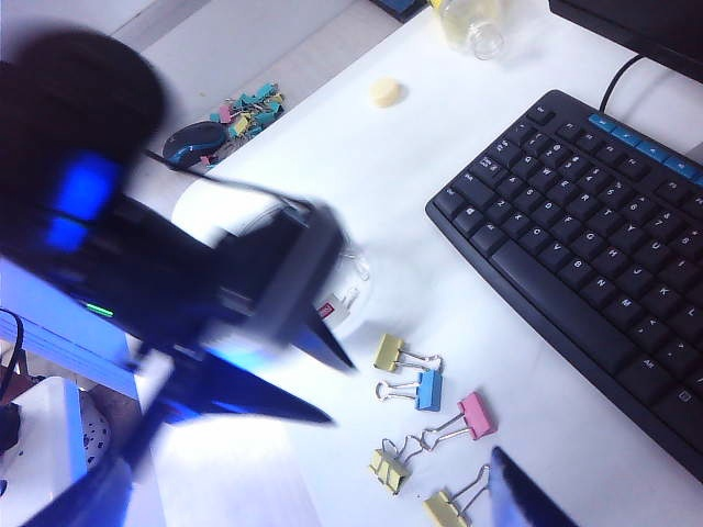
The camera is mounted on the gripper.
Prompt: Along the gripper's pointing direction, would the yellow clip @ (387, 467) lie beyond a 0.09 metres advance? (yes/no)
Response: yes

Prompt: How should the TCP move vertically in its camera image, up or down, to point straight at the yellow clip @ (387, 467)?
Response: down

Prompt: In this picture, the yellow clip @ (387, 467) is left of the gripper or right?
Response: right

